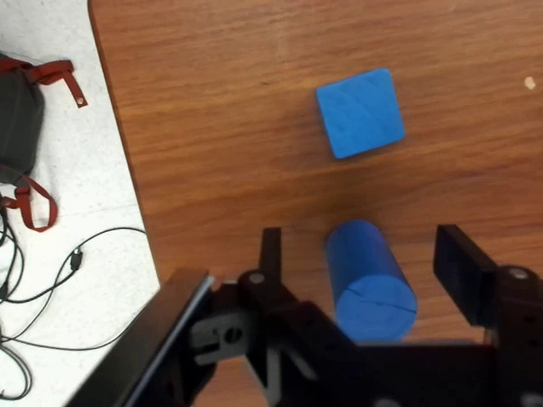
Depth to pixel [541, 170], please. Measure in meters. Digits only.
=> 0.182
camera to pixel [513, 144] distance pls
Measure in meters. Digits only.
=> 0.180
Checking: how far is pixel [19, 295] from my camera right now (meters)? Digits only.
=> 1.070
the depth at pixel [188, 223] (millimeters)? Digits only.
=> 203
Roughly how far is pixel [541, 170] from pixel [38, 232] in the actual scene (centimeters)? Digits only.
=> 108.3
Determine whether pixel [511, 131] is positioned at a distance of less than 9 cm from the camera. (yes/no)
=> no
